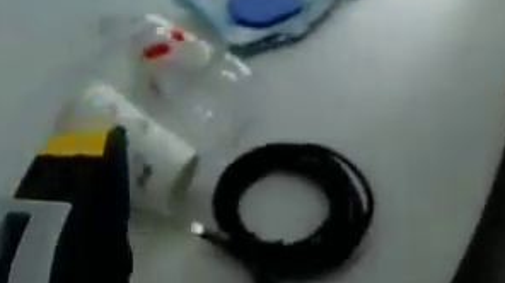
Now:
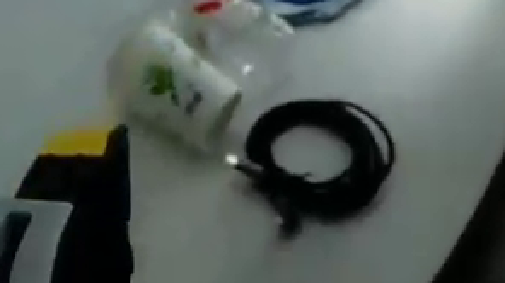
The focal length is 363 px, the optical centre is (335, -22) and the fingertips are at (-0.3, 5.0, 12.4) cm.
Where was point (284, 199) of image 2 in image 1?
[256, 263]
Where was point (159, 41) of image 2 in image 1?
[100, 105]
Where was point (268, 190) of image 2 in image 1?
[240, 254]
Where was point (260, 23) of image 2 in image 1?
[214, 63]
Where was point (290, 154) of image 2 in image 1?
[261, 210]
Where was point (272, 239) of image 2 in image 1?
out of view
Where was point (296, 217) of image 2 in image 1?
[270, 281]
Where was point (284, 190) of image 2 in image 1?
[255, 255]
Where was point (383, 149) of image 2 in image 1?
[361, 195]
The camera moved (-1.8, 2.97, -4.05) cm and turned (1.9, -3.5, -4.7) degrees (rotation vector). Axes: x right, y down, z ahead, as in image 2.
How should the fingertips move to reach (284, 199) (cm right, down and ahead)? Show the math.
Same point in image 1: (256, 263)
Lens distortion: too large to triangulate
Depth by eye ≈ 19.7 cm
Right of the camera ≈ -3.2 cm
Down from the camera ≈ 13.9 cm
Offset = (right, down, depth) - fingertips = (-3.2, 13.9, 19.7) - (-0.3, 5.0, 12.4) = (-2.9, 8.9, 7.3) cm
Between the fingers? no
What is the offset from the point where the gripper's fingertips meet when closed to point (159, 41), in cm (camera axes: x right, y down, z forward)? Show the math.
Same point in image 1: (100, 105)
Lens distortion: too large to triangulate
Depth by eye ≈ 22.1 cm
Right of the camera ≈ -11.8 cm
Down from the camera ≈ 4.3 cm
Offset = (right, down, depth) - fingertips = (-11.8, 4.3, 22.1) - (-0.3, 5.0, 12.4) = (-11.5, -0.7, 9.7) cm
Between the fingers? no
